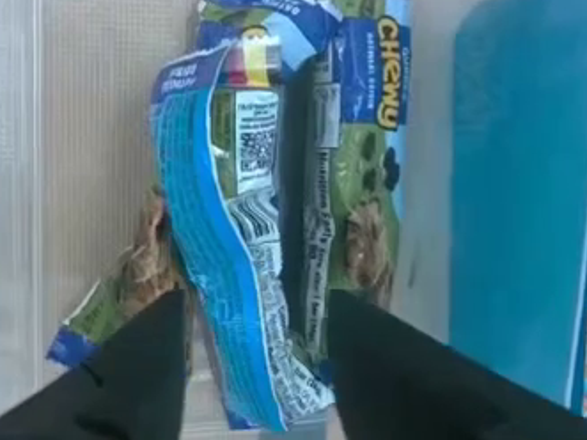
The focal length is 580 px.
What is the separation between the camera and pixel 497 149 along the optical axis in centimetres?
20.3

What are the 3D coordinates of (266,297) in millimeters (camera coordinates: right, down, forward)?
(-8, 22, 169)

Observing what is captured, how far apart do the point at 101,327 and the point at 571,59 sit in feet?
0.51

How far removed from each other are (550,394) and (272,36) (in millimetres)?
133

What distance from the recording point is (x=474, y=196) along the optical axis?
0.707 ft

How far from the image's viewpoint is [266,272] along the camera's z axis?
0.17m

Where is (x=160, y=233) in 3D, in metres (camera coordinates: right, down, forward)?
(-0.039, 0.004, 0.167)

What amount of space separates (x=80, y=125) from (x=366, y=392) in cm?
13.4

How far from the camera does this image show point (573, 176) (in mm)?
172

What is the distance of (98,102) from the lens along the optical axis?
7.17 inches

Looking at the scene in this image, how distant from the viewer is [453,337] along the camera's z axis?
0.764 ft

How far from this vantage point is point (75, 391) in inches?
2.55

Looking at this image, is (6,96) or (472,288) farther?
(472,288)

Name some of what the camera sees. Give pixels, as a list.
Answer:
- clear tub [15, 158]

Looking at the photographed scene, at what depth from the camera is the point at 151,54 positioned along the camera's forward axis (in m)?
0.19

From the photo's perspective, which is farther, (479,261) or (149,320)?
(479,261)

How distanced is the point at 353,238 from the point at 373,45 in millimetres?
59

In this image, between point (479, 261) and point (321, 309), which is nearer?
point (321, 309)
